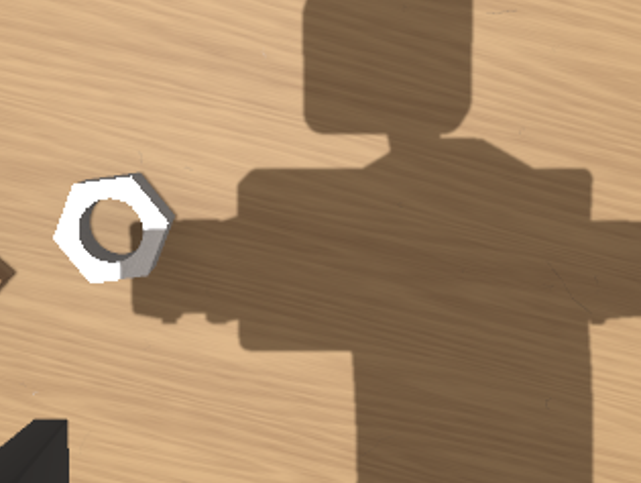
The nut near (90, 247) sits 30.2 cm from the camera.
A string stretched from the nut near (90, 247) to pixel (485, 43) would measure 14.5 cm.
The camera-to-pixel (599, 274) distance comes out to 31.7 cm.
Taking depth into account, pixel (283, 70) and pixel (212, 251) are 6.5 cm apart.
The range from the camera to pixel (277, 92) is 30.6 cm.
